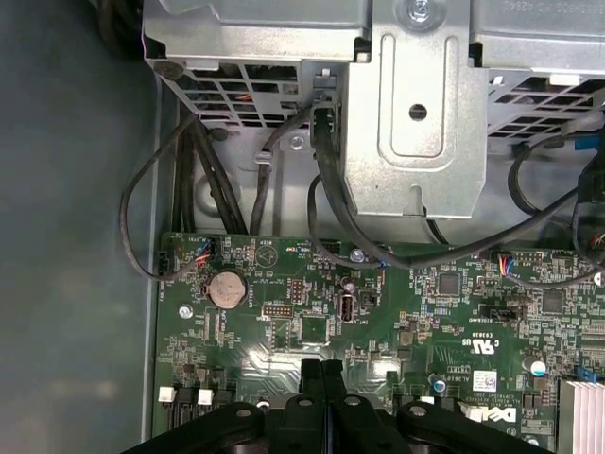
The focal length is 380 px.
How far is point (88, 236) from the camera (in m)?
0.145
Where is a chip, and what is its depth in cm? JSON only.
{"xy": [448, 281], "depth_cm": 20.8}
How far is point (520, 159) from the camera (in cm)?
19.7
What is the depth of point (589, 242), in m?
0.202
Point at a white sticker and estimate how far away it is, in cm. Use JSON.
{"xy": [484, 378], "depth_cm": 20.6}
